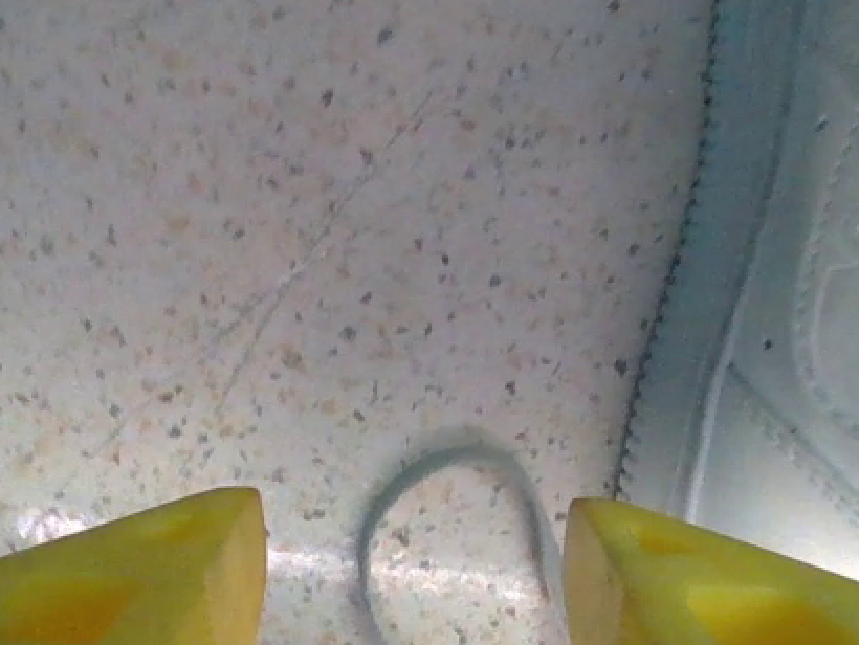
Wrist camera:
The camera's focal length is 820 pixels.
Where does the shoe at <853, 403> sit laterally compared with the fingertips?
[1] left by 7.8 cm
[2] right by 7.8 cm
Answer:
[2] right by 7.8 cm
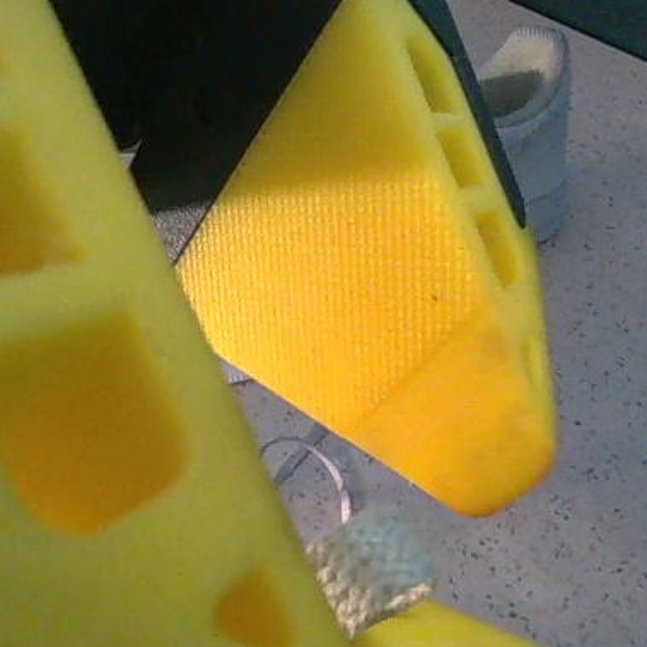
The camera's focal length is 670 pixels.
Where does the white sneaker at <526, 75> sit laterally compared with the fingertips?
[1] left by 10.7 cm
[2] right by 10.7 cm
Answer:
[2] right by 10.7 cm
